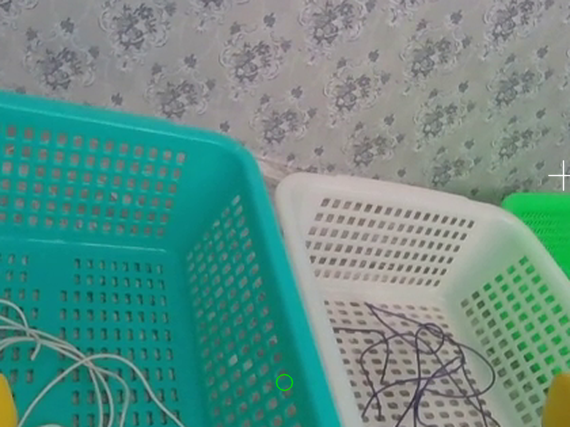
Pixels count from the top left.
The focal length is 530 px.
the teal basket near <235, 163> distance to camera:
0.395 m.
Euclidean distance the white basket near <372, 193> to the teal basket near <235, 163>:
0.118 m.
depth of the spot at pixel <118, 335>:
0.369 m.
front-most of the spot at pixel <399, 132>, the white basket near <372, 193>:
The white basket near <372, 193>.
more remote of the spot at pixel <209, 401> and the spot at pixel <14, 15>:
The spot at pixel <14, 15>.
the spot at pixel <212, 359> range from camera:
0.358 m.
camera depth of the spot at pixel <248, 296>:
0.348 m.
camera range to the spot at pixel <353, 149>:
0.628 m.
